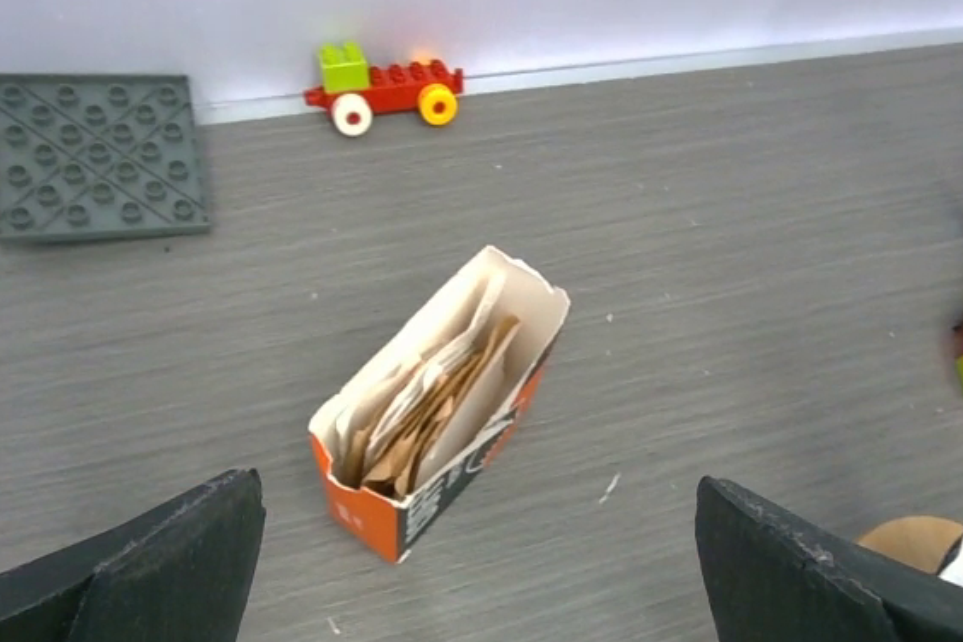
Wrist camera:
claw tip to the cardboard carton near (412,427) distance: 0.198 m.
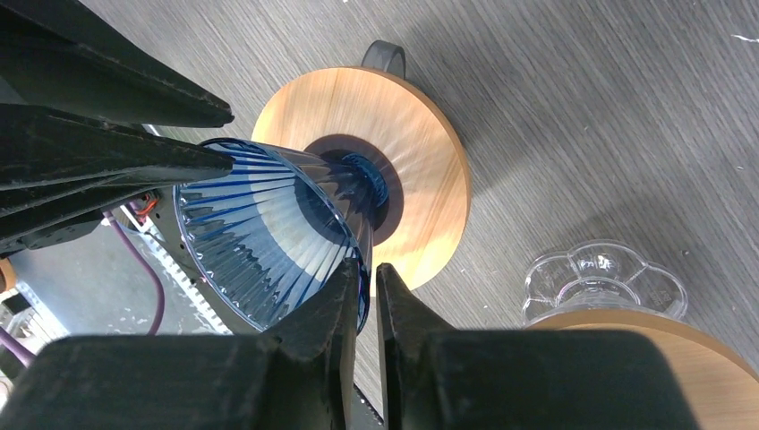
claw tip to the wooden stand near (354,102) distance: 0.074 m.
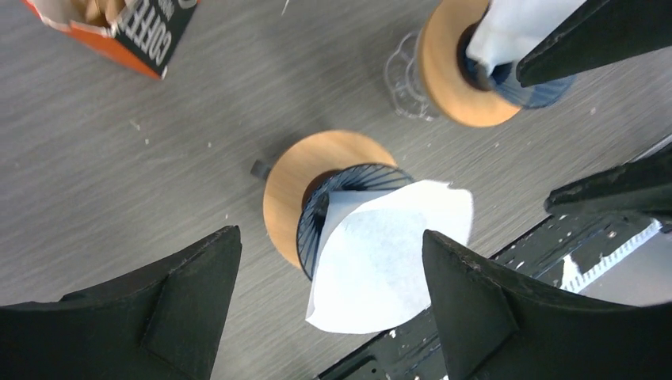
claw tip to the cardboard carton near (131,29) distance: 0.189 m.
